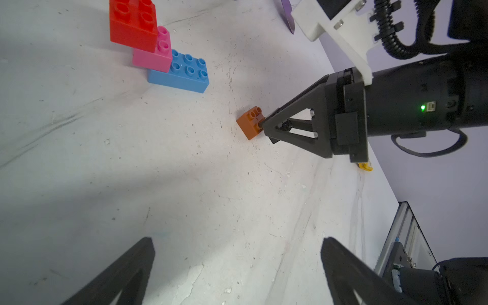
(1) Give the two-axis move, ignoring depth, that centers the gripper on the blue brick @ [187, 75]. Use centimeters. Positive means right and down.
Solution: -5.8, -7.1
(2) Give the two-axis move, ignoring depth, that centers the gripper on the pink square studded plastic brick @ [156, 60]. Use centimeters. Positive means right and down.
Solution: -7.7, -8.6
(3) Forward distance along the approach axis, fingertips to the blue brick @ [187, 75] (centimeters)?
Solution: 14.2
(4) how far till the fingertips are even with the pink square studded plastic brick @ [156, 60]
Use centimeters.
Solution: 11.5
